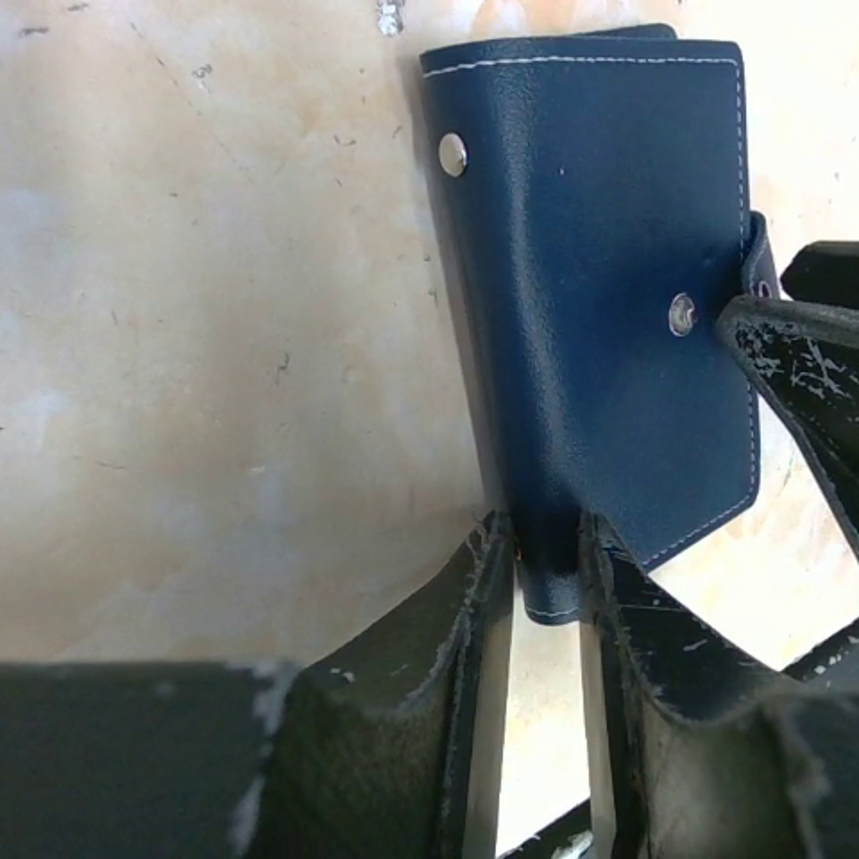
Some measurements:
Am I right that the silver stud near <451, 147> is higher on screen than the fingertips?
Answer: Yes.
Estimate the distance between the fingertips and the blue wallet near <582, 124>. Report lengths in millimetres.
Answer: That's about 75 mm.
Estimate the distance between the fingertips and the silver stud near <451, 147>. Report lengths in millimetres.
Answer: That's about 71 mm.
